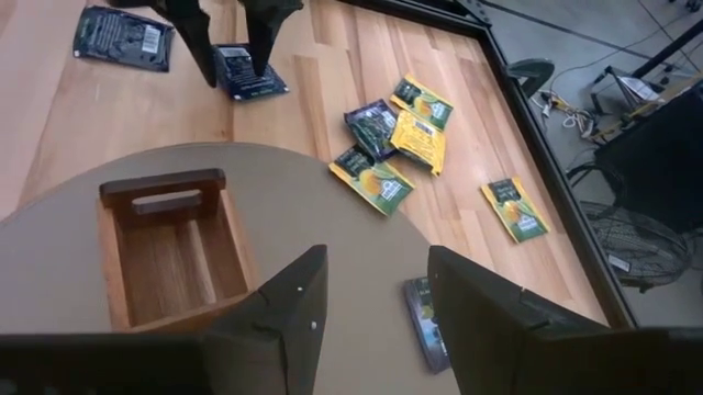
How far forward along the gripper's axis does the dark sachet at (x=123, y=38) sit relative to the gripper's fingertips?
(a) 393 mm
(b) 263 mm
b
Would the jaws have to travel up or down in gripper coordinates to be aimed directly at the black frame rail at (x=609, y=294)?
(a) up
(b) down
b
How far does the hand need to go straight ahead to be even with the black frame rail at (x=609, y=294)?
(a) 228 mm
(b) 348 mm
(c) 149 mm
a
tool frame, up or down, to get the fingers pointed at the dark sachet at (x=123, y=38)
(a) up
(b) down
a
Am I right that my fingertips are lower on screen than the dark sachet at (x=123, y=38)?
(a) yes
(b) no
a
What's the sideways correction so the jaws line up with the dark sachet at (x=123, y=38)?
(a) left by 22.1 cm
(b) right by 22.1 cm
a
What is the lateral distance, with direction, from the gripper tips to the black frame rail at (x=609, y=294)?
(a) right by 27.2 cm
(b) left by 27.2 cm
a
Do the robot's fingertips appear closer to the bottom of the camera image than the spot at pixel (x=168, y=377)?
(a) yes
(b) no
b
